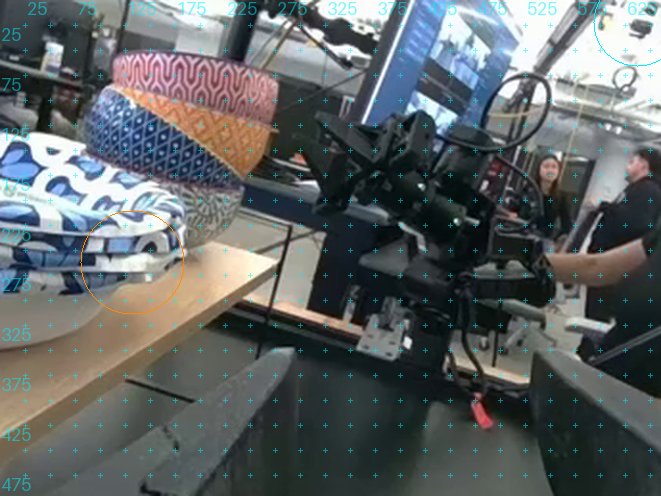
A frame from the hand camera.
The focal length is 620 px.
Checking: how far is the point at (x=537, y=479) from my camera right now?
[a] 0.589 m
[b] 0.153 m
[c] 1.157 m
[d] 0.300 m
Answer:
[a]
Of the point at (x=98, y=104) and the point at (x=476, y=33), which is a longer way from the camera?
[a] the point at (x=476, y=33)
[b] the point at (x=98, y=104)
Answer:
[a]
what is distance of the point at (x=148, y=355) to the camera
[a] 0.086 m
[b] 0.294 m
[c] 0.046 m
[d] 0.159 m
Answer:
[b]
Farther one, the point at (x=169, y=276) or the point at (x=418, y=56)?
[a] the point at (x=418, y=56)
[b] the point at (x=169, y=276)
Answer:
[a]
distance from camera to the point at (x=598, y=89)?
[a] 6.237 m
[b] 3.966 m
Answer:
[b]
